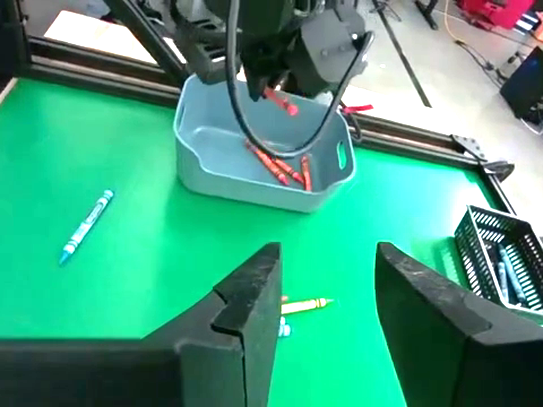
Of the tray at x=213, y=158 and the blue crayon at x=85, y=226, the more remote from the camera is the tray.
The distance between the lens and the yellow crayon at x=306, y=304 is 14.6 in.
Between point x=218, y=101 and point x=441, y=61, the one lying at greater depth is point x=441, y=61.
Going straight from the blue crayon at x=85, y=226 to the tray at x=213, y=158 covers 6.7 in.
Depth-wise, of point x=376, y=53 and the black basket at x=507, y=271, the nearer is the black basket at x=507, y=271.
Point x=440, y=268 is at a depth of 18.2 in.
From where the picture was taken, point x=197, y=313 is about 2.6 in away.
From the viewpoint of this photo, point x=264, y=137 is 20.5 in away.
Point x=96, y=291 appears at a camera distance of 13.1 in.
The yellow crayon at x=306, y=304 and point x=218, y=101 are 10.9 in apart.
